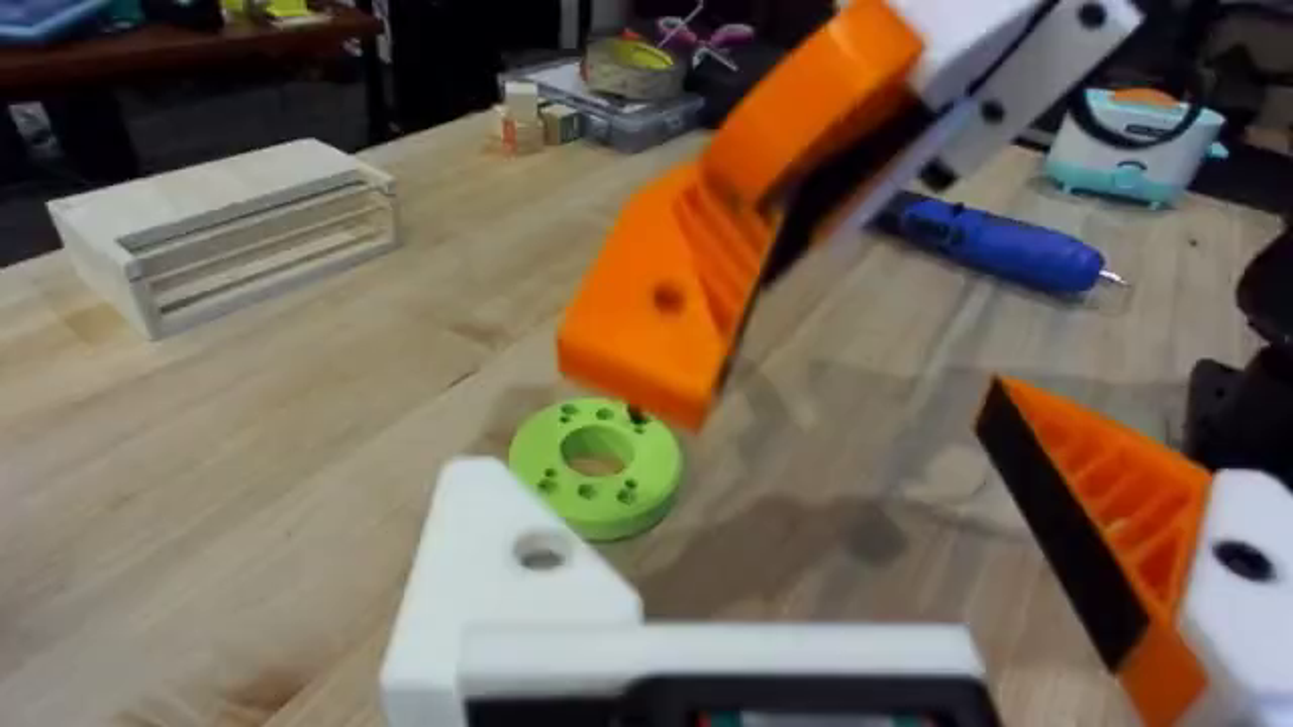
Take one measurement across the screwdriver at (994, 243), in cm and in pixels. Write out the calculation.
Real size ≈ 4.6 cm
Endpoints: (986, 272), (1002, 216)
Size in pixels = sqrt((1002 - 986)^2 + (272 - 216)^2) = 58 px
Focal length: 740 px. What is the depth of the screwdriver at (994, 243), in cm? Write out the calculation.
Depth = focal length * real size / size in pixels = 740 * 4.6 / 58 = 58.7 cm
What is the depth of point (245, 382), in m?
0.424
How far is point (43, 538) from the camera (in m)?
0.330
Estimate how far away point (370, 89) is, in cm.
267.8
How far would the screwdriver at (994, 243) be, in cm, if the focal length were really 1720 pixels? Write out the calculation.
Depth = focal length * real size / size in pixels = 1720 * 4.6 / 58 = 136.4 cm
